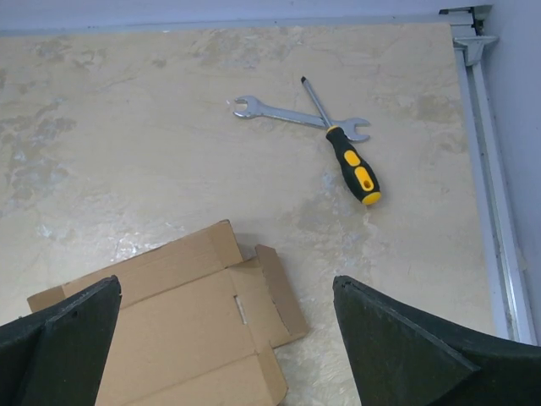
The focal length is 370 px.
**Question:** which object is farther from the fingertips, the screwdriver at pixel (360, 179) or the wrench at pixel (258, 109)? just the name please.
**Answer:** wrench

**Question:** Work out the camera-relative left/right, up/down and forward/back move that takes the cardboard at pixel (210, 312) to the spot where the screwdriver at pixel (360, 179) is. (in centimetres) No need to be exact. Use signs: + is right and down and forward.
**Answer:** 16, -14, 1

